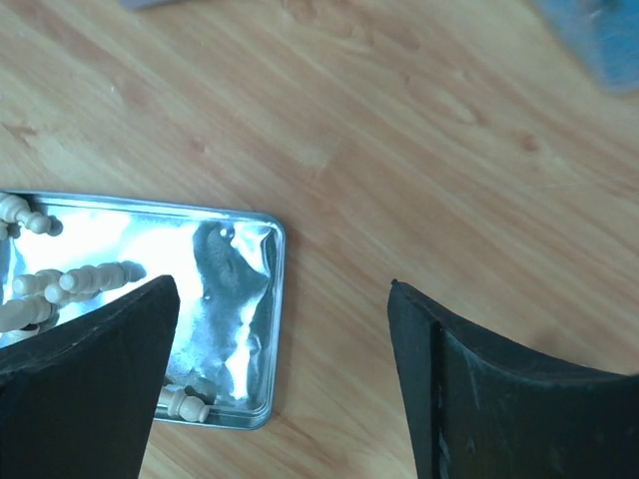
Prompt: Can you tell how far the surface at (558, 294) is from the camera? Give it in cm.
Response: 23.2

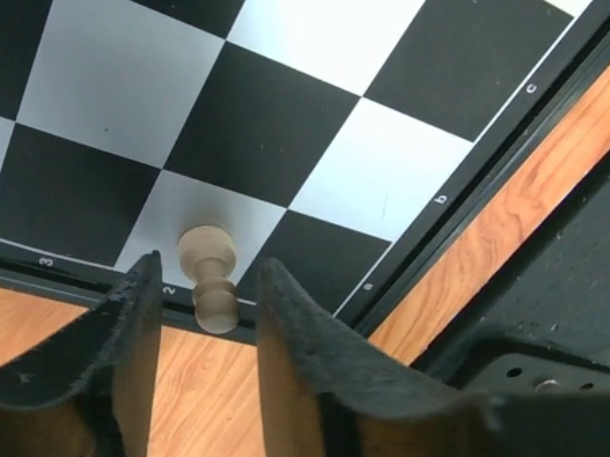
Prompt: Can you tell how far the surface at (578, 164) is from the camera? Give it in cm.
Response: 19.8

